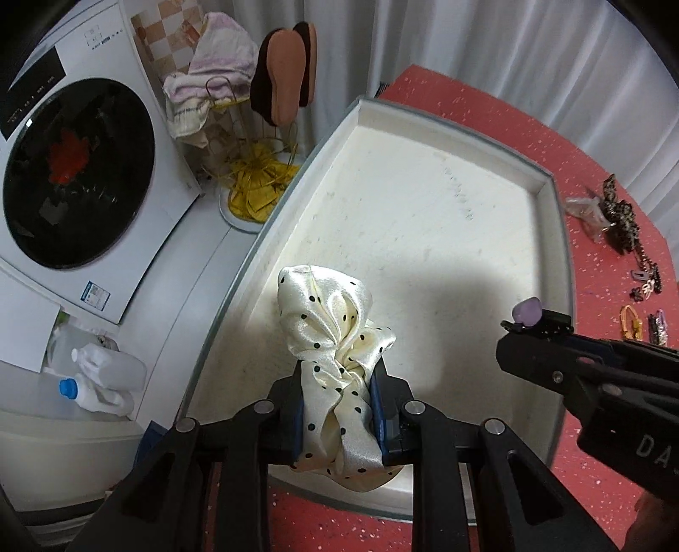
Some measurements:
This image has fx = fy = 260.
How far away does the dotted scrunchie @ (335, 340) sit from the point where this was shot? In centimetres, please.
10.1 centimetres from the camera.
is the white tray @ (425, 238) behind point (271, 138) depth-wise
no
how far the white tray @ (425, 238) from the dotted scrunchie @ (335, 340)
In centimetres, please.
About 11.2 centimetres apart.
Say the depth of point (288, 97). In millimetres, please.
Its depth is about 436 millimetres.
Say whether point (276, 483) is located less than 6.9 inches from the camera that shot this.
yes
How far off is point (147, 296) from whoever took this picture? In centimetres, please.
Looks like 73.8 centimetres.
